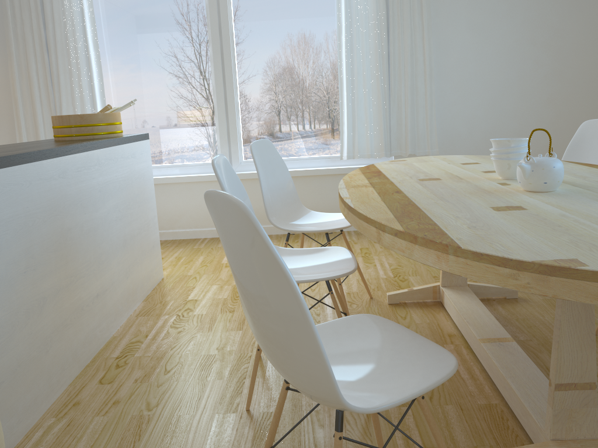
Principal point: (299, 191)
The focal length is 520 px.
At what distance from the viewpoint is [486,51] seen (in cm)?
411

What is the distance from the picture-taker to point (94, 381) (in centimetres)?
210

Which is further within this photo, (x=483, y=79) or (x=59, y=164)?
(x=483, y=79)

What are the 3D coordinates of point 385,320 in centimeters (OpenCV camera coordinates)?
(23, 35, 139)

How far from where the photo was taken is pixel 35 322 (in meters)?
1.87

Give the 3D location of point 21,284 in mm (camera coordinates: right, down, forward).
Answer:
(-964, 324, 1798)

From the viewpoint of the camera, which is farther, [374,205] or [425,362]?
[374,205]

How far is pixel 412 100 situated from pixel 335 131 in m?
0.68

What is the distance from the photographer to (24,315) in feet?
5.93

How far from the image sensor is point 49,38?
13.4 feet

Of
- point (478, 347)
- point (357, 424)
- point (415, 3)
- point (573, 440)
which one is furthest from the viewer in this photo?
point (415, 3)

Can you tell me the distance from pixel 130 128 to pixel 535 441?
377 centimetres

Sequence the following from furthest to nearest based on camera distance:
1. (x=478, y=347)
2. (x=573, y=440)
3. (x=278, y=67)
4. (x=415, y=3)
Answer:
(x=278, y=67)
(x=415, y=3)
(x=478, y=347)
(x=573, y=440)

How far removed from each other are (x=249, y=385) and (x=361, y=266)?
1.54 meters

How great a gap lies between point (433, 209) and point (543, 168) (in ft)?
1.44

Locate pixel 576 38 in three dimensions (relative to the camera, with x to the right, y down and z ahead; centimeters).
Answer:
(219, -120, 408)

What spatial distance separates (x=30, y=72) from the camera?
163 inches

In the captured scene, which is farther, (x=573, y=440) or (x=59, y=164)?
(x=59, y=164)

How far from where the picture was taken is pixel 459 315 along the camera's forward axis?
234cm

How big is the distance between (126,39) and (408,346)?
3813 millimetres

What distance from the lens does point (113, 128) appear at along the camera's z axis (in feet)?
9.65

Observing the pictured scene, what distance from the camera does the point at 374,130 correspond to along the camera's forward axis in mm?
4124

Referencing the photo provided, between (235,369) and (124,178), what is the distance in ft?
4.11
